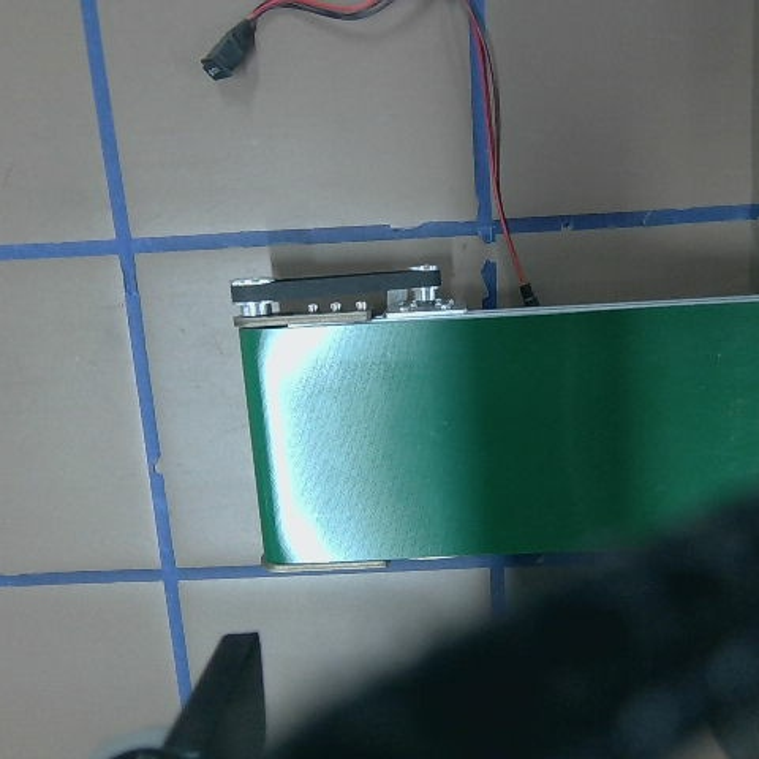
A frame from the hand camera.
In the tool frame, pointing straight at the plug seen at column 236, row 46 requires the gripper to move up.
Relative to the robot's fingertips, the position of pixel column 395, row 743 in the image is lower.
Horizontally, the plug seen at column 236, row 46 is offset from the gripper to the left.
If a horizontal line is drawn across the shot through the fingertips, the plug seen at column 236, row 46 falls above it.
